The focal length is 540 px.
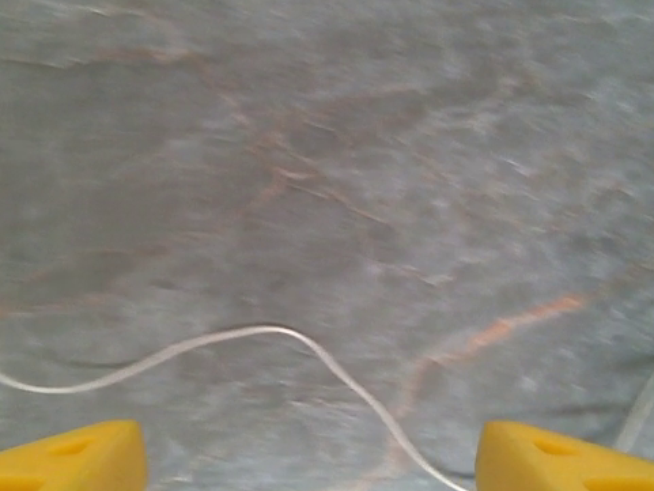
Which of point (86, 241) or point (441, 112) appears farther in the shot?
point (441, 112)

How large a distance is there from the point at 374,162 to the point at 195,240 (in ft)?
0.259

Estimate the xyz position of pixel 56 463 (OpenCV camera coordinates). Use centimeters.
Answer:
(-3.8, 3.1, 7.3)

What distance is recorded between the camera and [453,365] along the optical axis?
21.8cm

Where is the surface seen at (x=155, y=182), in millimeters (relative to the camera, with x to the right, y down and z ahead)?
(-67, -25, 207)

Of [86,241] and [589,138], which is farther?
[589,138]

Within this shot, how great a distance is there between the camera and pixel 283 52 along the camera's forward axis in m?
0.220

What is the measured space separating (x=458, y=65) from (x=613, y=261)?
0.107 meters

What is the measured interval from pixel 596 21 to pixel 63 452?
0.264 metres

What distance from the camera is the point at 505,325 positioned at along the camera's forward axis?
0.223 meters

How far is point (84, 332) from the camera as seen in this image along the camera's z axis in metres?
0.198

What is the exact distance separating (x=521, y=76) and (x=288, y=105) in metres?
0.102

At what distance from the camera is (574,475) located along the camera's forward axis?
7.2 cm

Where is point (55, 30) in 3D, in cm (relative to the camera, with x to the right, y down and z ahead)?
(-10.8, -8.5, 20.7)

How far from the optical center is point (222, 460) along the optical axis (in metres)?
0.201

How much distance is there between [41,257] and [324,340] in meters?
0.113

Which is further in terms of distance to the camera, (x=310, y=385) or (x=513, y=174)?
(x=513, y=174)

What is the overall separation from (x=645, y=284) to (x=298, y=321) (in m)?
0.150

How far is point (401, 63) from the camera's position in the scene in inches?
8.94

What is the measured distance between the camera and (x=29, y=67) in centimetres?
20.4

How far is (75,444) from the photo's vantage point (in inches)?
3.14
